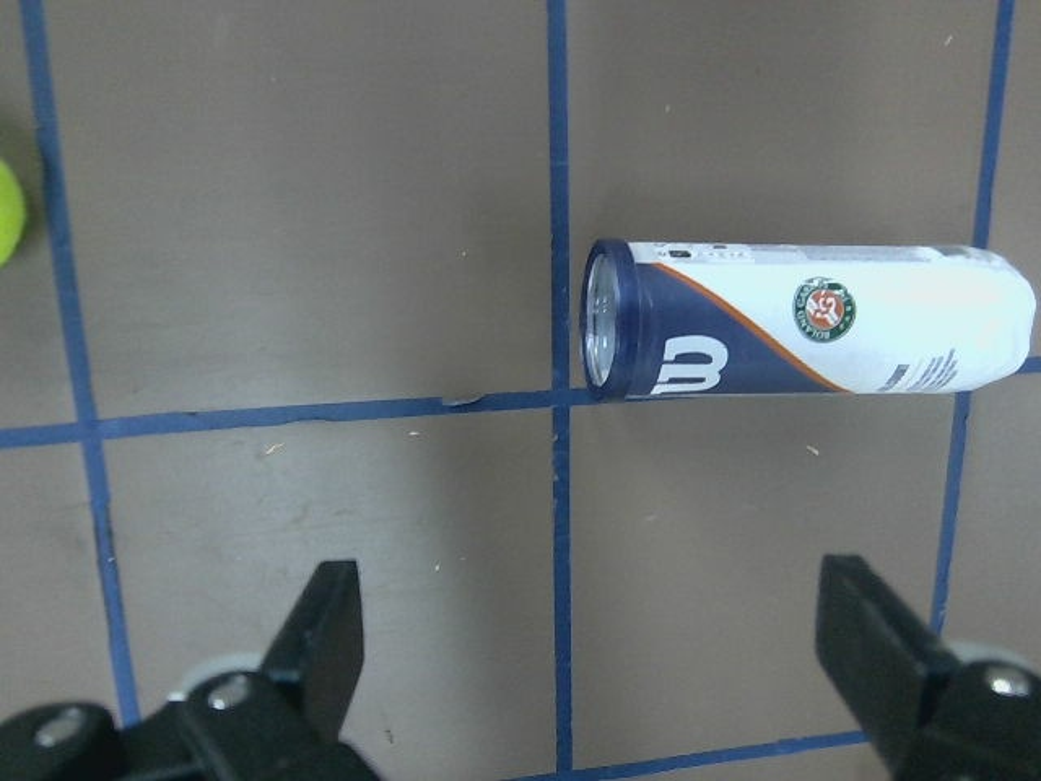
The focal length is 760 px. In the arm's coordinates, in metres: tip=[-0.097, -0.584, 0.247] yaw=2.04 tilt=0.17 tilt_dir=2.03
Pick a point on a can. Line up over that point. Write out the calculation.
Can: pixel (680, 318)
Where the gripper would land: (489, 367)
Error right in the image ≈ 0.078 m
Error up in the image ≈ 0.031 m
Image right, in the arm's axes = (cos(yaw), sin(yaw)) = (cos(2.04), sin(2.04)) = (-0.452, 0.892)
Image up, in the arm's axes = (-sin(yaw), cos(yaw)) = (-0.892, -0.452)
Move = error right · image right + error up · image up = 0.078 · (-0.452, 0.892) + 0.031 · (-0.892, -0.452) = (-0.063, 0.056) m
Goal = tip + move = (-0.097, -0.584) + (-0.063, 0.056) = (-0.160, -0.528) m
Length of the move = √((-0.063)² + 0.056²) = 0.084 m
Lined up before the move (within 0.02 m)? 0.084 ≥ 0.02, so no
